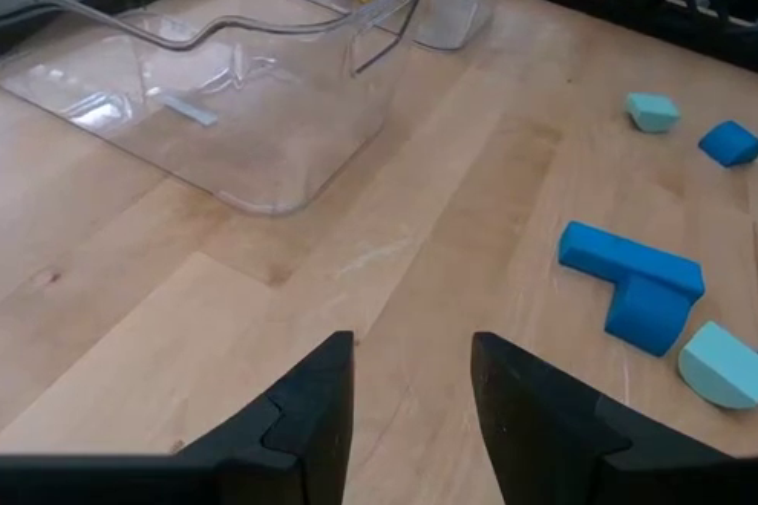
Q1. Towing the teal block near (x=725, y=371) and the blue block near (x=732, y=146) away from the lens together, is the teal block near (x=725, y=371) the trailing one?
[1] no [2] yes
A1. 2

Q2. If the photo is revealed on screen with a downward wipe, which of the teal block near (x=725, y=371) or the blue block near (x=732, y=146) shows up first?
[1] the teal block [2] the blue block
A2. 2

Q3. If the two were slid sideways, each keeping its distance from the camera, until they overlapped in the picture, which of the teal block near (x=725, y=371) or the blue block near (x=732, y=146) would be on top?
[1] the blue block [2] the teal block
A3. 2

